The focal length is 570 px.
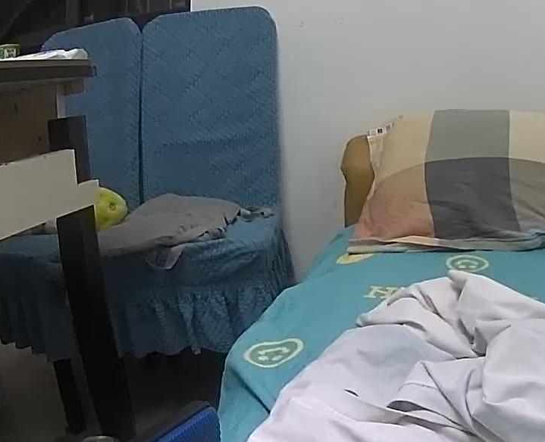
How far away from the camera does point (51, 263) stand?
1062 mm

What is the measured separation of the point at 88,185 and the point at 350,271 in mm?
438

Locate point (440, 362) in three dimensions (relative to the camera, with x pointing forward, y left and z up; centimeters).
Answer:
(49.3, -15.2, -13.1)

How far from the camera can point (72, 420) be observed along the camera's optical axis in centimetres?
120.6

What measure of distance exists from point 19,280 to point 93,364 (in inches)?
13.54

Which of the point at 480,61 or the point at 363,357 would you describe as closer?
the point at 363,357

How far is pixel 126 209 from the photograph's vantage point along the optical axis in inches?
50.55

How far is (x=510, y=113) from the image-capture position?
1.141m

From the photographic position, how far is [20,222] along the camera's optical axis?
26.58 inches

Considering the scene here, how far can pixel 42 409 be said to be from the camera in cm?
128.2

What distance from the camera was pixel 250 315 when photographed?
112.7cm

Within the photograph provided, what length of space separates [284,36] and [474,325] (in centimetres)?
106.3

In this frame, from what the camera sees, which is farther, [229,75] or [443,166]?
[229,75]

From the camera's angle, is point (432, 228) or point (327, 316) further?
point (432, 228)

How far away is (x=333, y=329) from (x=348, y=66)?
0.825m

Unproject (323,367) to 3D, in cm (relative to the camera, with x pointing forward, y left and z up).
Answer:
(53.8, -4.7, -14.2)

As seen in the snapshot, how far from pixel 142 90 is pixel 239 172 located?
0.334 metres

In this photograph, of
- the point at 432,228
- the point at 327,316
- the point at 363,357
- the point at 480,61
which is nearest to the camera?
the point at 363,357

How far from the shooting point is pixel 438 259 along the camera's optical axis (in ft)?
3.133

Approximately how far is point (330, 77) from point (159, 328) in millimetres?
720

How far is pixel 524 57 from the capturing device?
47.60 inches

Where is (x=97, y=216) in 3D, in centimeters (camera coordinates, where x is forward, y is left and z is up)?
(119.6, 38.4, 1.5)

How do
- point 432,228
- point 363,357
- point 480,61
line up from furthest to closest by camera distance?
1. point 480,61
2. point 432,228
3. point 363,357
